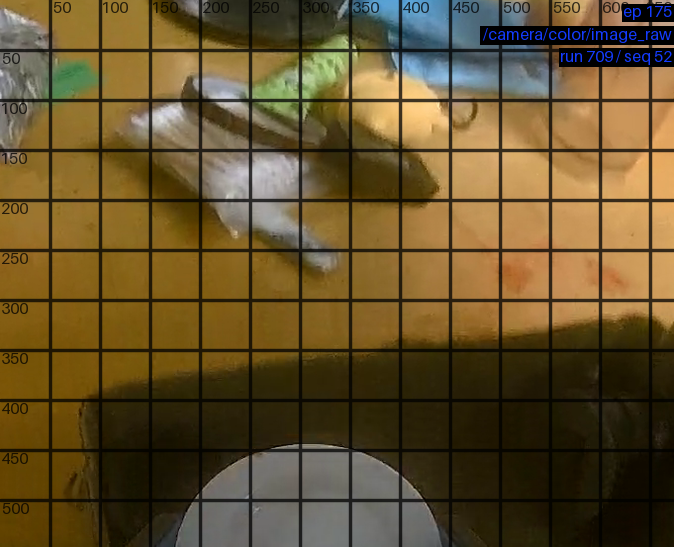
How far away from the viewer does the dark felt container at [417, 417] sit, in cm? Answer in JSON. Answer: {"result_cm": 26.8}
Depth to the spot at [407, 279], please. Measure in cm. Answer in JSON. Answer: {"result_cm": 35.6}
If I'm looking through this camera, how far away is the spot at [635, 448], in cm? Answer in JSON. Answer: {"result_cm": 25.5}
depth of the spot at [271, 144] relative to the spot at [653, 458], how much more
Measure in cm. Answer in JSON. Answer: {"result_cm": 9.7}
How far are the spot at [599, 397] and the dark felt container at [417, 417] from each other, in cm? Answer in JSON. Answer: {"result_cm": 7.0}
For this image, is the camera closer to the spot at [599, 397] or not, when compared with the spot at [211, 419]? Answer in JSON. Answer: {"result": false}
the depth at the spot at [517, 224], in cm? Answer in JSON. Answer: {"result_cm": 40.2}
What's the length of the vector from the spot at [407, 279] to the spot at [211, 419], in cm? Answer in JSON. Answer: {"result_cm": 15.5}
